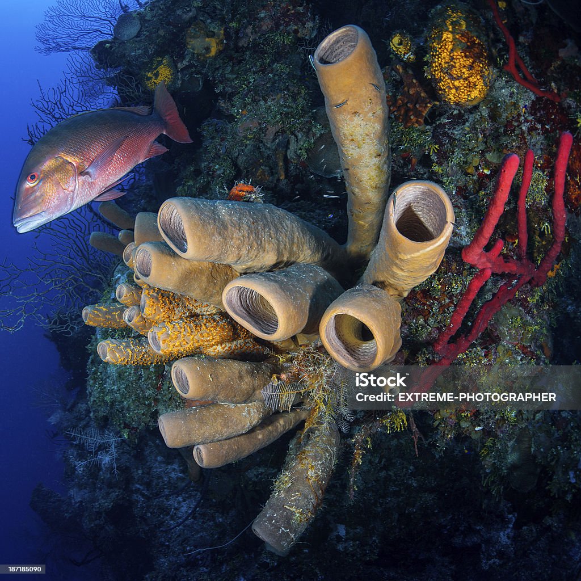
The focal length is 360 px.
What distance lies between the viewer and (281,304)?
1602mm

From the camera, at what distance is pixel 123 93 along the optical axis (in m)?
5.50

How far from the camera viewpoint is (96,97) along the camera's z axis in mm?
6047

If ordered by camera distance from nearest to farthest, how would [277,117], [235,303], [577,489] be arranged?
[235,303]
[577,489]
[277,117]

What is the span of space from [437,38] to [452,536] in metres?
3.66

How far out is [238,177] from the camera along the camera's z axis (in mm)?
3697

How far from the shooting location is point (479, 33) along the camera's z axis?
2533 millimetres

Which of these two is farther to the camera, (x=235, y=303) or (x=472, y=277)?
(x=472, y=277)

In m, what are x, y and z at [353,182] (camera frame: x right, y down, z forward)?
(0.40, -0.69, 2.26)

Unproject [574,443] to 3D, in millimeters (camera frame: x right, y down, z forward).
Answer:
(2204, 1187, 2768)

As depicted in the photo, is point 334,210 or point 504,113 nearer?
point 504,113

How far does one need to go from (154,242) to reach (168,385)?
1.78m

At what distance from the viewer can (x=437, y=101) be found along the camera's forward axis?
2.66m

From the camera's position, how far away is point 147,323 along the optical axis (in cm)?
241

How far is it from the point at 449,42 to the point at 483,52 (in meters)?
0.24

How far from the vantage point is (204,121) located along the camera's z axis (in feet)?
14.0

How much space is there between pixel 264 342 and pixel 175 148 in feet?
12.0

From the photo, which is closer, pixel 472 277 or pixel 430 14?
pixel 472 277

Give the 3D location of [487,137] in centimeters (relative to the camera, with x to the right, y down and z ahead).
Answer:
(136, -106, 247)

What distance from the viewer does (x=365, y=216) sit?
2.41 m

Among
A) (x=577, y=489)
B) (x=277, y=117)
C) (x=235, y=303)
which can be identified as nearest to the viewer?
(x=235, y=303)

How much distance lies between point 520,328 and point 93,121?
143 inches

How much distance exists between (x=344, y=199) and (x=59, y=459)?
14.9 meters
